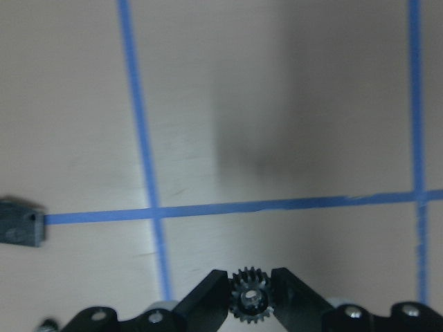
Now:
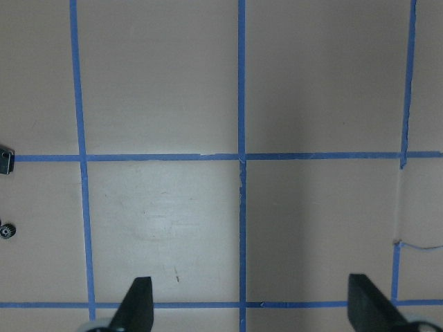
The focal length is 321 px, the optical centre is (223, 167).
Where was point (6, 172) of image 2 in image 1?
[35, 244]
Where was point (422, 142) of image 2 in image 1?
out of view
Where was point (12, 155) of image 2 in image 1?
[42, 216]
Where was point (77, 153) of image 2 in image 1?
[146, 206]
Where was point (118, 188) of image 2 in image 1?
[214, 257]
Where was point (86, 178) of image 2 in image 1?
[162, 245]
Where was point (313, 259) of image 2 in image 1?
out of view
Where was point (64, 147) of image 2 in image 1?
[123, 198]
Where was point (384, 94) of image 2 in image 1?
out of view
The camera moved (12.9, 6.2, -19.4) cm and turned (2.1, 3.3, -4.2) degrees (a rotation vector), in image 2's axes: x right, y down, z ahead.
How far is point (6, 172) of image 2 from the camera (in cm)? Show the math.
In image 1: (35, 244)
Lens distortion: small
Without the rotation = (35, 244) rotated by (-2.1, -3.3, 4.2) degrees = (2, 244)
Disparity in y = 244 - 172 = 72 px
Pixels from centre = 244 - 167 = 77 px
Depth = (focal length * move down - pixels from centre * move ahead) / disparity = (321 * 6.2 - 77 * (-19.4)) / 72 = (1990.2 - (-1493.8)) / 72 = 3484 / 72 = 48.4 cm
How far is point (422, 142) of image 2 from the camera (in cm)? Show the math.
In image 1: out of view, so can't triangulate
Estimated depth: about 48.2 cm
